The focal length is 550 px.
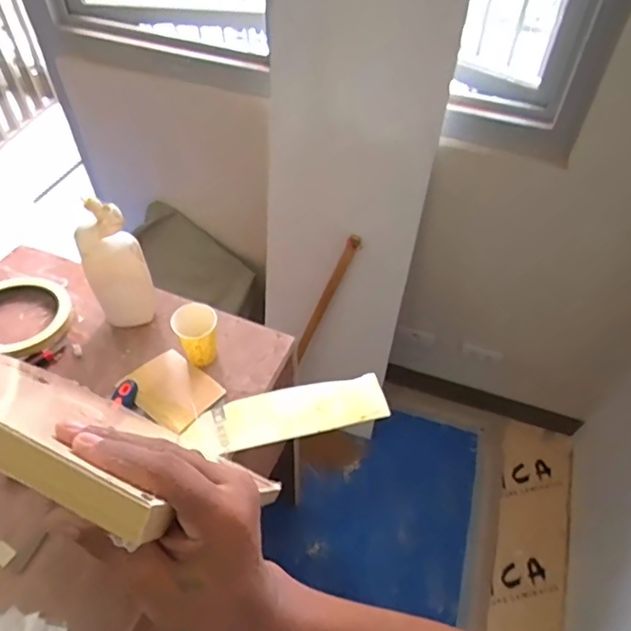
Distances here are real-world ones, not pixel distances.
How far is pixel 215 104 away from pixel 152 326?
0.75m

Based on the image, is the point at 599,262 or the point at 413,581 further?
the point at 413,581

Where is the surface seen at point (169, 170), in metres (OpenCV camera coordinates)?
(-0.424, -0.422, 1.597)

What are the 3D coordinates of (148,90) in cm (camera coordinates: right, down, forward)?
(-44.0, -59.3, 145.0)

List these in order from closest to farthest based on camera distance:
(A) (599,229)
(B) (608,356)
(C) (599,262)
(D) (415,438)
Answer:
(A) (599,229) < (C) (599,262) < (B) (608,356) < (D) (415,438)

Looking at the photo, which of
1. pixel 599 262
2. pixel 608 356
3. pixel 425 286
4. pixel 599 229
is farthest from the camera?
pixel 425 286

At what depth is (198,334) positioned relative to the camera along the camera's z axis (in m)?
0.88

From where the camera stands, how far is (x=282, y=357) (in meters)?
0.94

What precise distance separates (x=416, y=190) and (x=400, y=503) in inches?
33.89

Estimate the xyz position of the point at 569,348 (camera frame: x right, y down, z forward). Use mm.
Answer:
(633, 84, 1355)

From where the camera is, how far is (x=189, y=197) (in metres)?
1.64

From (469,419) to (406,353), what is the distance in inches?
11.18

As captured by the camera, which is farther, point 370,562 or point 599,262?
point 370,562

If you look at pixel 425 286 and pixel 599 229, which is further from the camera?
pixel 425 286

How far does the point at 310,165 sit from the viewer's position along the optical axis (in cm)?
130.9

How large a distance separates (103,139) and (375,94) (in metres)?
0.81

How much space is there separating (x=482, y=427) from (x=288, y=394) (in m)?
0.95

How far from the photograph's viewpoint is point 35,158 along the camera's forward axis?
2333 millimetres

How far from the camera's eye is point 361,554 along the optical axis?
144.7cm

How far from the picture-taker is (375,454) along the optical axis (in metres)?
1.59

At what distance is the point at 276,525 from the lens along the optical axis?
4.723 feet

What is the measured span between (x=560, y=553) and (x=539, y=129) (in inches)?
42.52

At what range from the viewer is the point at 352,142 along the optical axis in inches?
49.36
